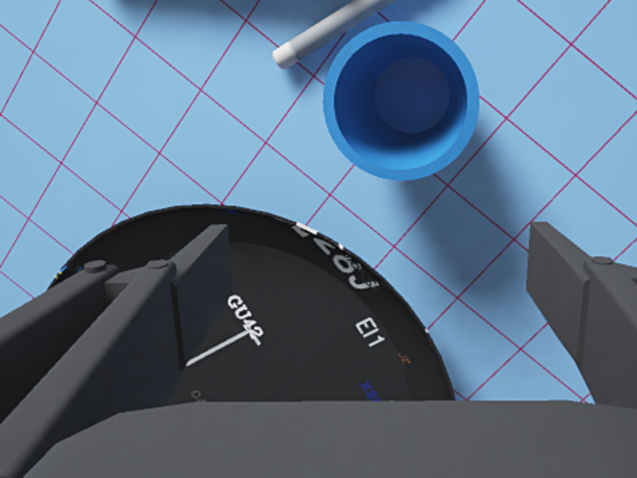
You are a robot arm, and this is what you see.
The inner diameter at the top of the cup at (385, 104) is 47 millimeters.
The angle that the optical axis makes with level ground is 66 deg.
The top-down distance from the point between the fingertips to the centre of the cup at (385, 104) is 46 millimeters.
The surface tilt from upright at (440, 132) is 13 deg.
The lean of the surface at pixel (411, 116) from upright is 90 deg.
